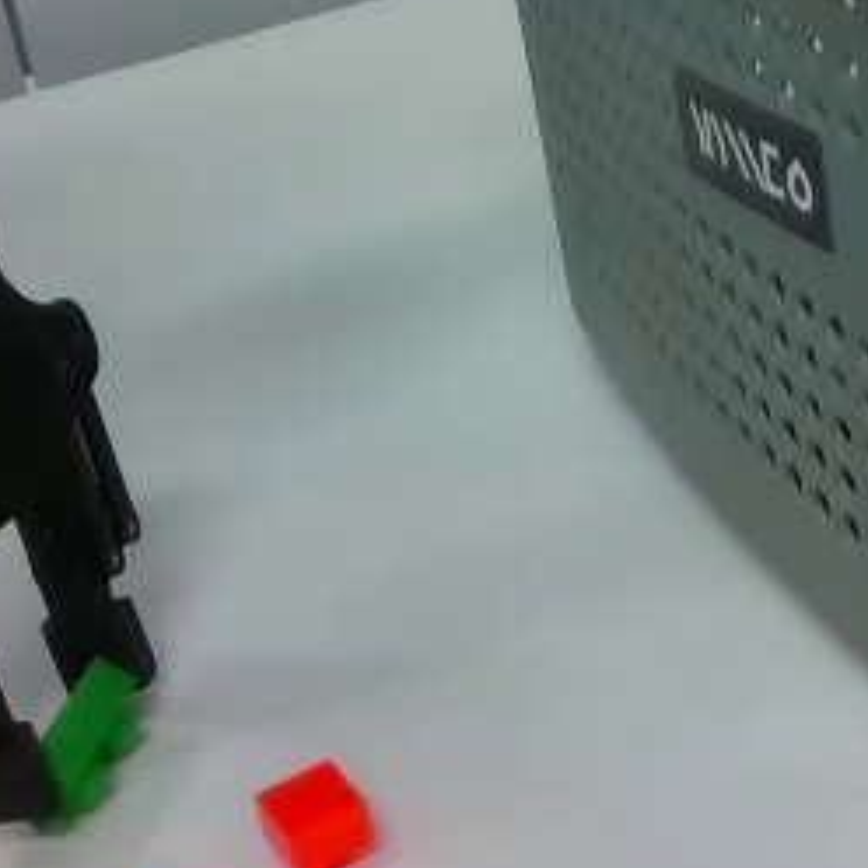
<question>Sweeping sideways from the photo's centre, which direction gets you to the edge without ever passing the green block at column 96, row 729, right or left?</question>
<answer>right</answer>
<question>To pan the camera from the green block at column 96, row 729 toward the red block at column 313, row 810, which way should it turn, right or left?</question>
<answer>right</answer>
